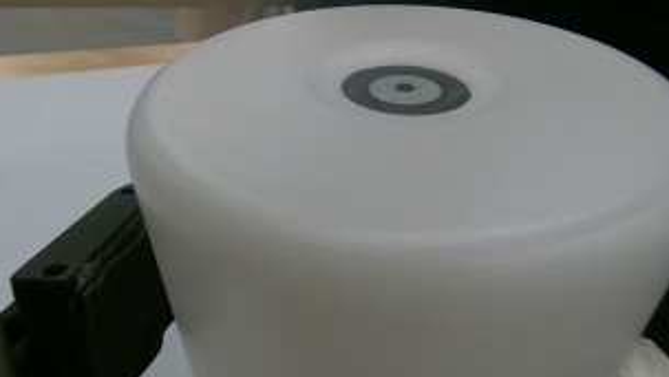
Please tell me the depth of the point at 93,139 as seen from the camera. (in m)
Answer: Close to 0.306 m.
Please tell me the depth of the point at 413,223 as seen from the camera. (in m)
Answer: Close to 0.047 m.
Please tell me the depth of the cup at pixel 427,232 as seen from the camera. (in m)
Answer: Close to 0.047 m.
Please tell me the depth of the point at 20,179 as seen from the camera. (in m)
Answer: Close to 0.262 m.
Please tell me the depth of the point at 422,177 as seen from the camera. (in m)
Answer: Close to 0.052 m.
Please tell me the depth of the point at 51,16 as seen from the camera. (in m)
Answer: Close to 1.420 m.
